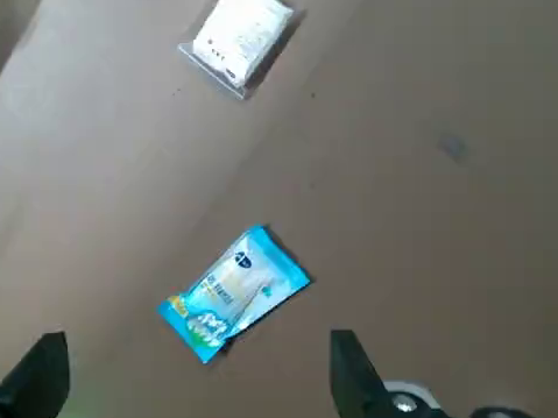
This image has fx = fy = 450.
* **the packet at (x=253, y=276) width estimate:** 9 cm.
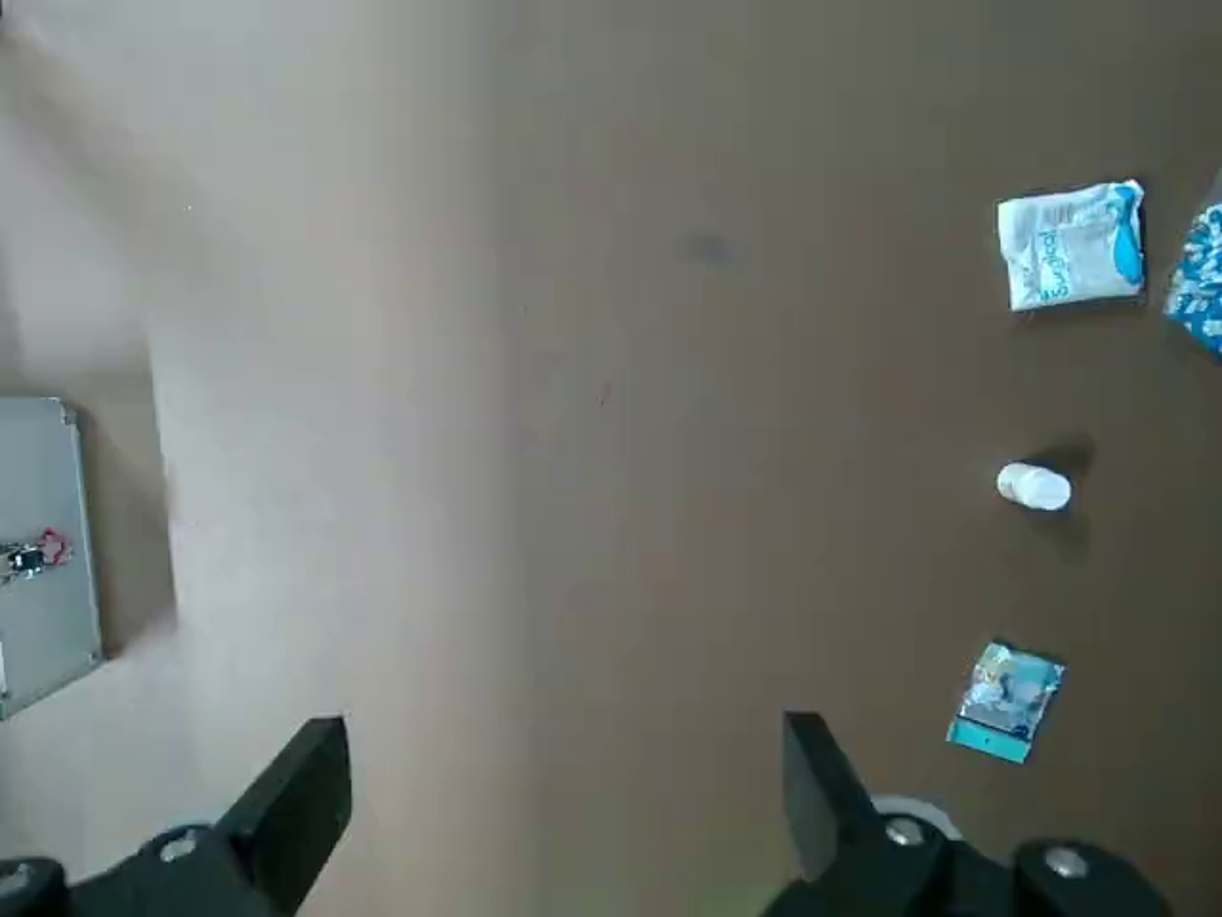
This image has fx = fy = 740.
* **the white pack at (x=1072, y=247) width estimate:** 11 cm.
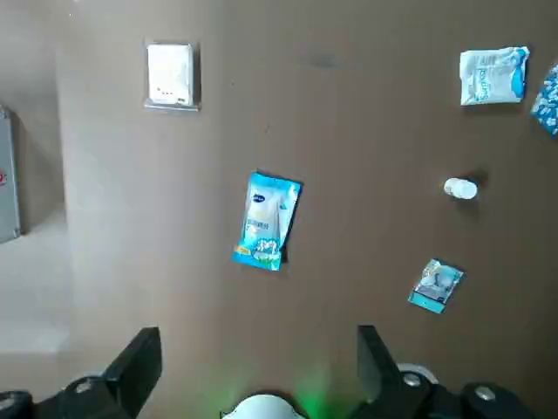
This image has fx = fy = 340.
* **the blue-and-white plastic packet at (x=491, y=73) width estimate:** 11 cm.
